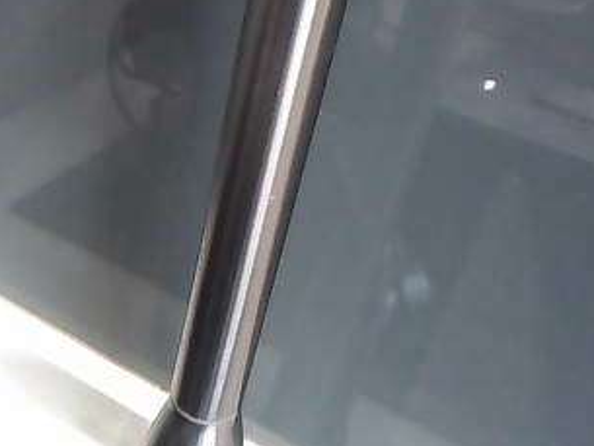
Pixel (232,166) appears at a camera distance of 23.4 centimeters.
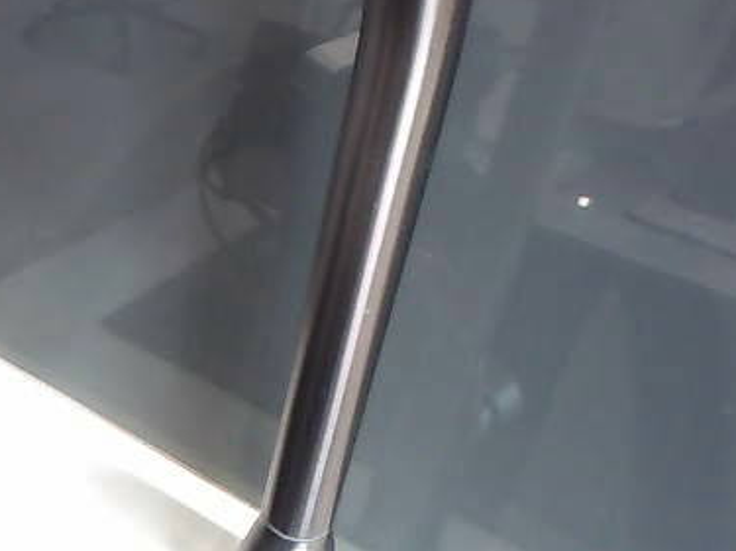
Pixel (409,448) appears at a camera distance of 34.8 centimeters.
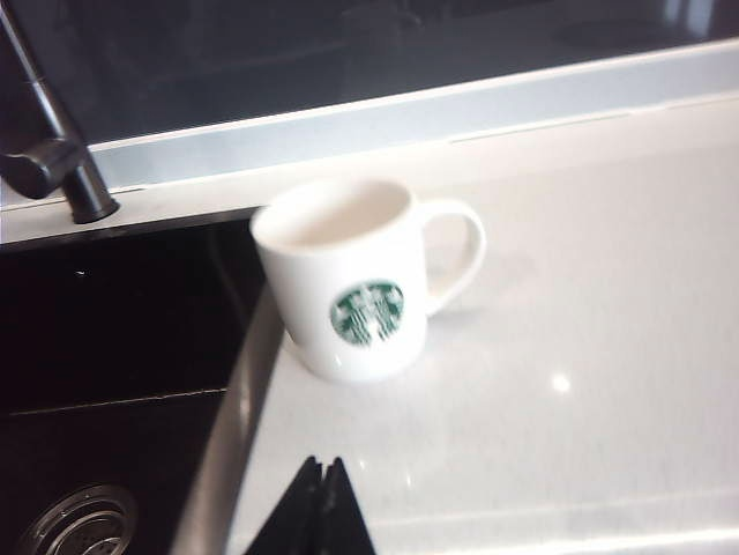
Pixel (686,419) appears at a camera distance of 23.0 centimeters.
